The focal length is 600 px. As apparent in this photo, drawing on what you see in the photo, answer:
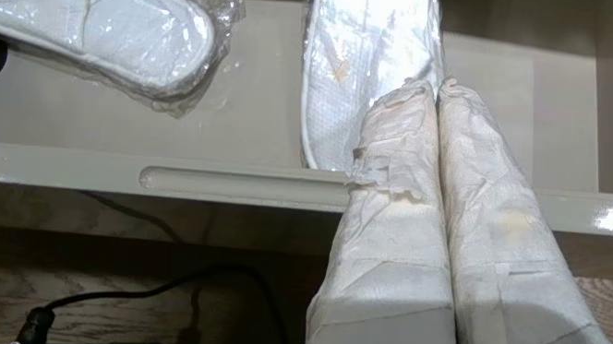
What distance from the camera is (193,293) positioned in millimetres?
856

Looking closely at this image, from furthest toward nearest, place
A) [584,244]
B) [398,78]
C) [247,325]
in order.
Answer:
[247,325]
[398,78]
[584,244]

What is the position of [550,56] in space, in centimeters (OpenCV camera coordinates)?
(19.6, -9.2, 45.5)

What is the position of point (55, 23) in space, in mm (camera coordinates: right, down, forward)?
(-201, -121, 503)

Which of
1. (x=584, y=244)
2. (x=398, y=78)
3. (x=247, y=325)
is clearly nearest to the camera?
(x=584, y=244)

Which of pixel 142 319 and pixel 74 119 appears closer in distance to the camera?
pixel 74 119

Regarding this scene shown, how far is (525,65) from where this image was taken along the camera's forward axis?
0.457 m

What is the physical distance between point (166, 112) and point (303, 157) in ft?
0.406

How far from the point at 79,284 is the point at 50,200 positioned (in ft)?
2.034

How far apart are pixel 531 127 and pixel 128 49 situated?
32.5cm

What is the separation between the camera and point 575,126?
1.444ft

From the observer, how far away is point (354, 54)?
425mm

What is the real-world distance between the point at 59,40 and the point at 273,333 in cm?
48.2

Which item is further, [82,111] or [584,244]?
[82,111]

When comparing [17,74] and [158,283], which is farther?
[158,283]

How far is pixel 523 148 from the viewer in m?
0.444

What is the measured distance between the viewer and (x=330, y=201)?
25.9cm

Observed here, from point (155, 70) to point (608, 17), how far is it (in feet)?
1.155

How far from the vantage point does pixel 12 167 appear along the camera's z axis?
0.273 m

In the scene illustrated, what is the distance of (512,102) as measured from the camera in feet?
1.487

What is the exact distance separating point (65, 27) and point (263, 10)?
0.159 m

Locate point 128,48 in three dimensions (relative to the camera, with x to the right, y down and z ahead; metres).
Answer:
(-0.140, -0.099, 0.491)

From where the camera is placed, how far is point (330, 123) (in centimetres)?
43.8
